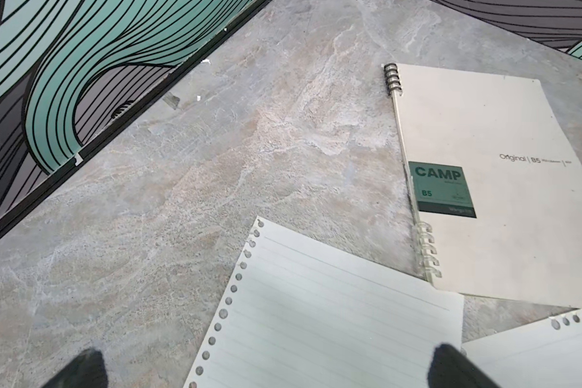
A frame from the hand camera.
What's the offset between my fingertips and the lined page at (310, 383), per axis of my own frame in centimeters? Format: JSON Use signs: + is right and up and forward.
Answer: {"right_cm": 3.0, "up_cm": -13.8, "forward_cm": 7.9}
How much distance separates the camera from the beige CAMP notebook at (518, 236) in centimeters? Format: JSON
Answer: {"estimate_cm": 29.7}
Which way must you shift to be aligned with the beige CAMP notebook at (518, 236): left or right? Format: JSON
Answer: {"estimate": "right"}
